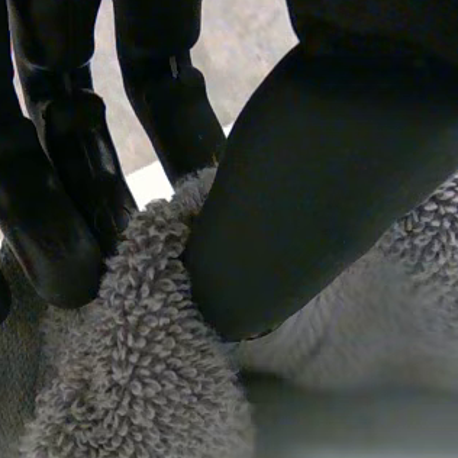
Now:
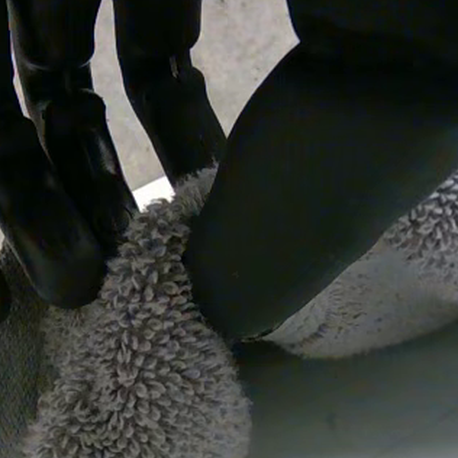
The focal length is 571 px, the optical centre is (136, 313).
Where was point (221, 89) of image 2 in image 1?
[222, 68]
